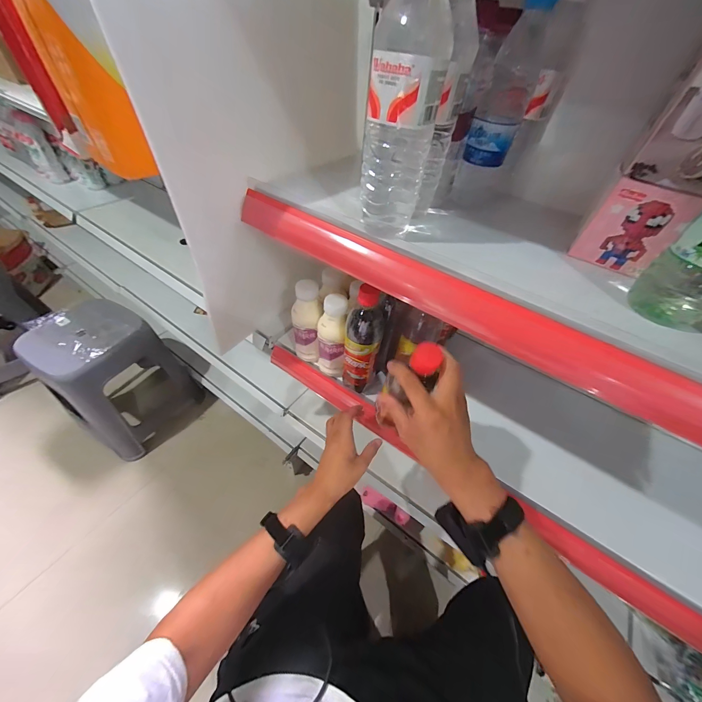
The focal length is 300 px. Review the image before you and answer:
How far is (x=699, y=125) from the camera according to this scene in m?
0.266

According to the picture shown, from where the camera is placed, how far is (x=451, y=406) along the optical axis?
1.061 ft

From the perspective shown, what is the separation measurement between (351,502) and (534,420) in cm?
43.8

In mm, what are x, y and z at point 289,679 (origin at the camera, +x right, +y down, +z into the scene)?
(-88, 469, 428)

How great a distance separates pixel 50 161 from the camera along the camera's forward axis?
1.091 metres

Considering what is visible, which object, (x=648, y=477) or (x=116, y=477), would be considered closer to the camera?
(x=648, y=477)

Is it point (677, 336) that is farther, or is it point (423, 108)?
point (677, 336)

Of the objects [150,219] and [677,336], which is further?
[150,219]

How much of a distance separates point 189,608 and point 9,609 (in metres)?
1.083

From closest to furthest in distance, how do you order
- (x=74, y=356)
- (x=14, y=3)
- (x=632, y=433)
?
(x=14, y=3), (x=632, y=433), (x=74, y=356)

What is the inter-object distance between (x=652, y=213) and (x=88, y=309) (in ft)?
4.626

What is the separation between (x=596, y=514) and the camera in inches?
19.66

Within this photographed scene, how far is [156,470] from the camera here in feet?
3.839

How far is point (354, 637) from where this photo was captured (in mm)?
543

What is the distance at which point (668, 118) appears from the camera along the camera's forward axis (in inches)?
10.83

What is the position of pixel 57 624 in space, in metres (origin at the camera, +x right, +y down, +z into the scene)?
(-0.901, 0.838, 0.919)

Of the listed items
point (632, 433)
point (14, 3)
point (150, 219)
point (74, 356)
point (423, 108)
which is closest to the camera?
point (423, 108)

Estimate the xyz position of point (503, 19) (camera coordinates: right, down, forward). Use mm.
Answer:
(169, -365, 331)

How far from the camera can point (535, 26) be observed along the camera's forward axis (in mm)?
325

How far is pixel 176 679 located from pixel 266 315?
536 millimetres

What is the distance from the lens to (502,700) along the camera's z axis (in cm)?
48.3

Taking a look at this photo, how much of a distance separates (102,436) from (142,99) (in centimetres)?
131.3

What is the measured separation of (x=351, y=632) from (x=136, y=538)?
0.937 meters
